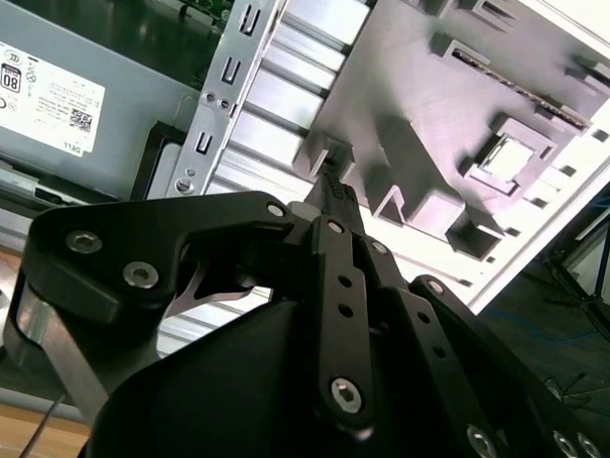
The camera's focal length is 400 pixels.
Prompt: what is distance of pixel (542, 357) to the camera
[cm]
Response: Relative to the camera, pixel (542, 357) sits at a depth of 181.6 cm.

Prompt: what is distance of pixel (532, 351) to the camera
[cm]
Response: Relative to the camera, pixel (532, 351) sits at a depth of 178.6 cm.

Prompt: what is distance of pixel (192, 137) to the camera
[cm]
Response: Relative to the camera, pixel (192, 137) sits at a depth of 19.0 cm.

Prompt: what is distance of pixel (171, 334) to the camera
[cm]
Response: Relative to the camera, pixel (171, 334) sits at a depth of 51.2 cm.

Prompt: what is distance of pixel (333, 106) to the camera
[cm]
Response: Relative to the camera, pixel (333, 106) sits at a depth of 34.7 cm.

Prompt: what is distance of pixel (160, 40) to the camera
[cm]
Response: Relative to the camera, pixel (160, 40) sits at a depth of 29.9 cm.

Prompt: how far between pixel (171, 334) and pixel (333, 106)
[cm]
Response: Pixel (171, 334) and pixel (333, 106) sit about 35.2 cm from each other.

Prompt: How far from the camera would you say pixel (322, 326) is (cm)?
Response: From the lens, pixel (322, 326) is about 7.7 cm away.

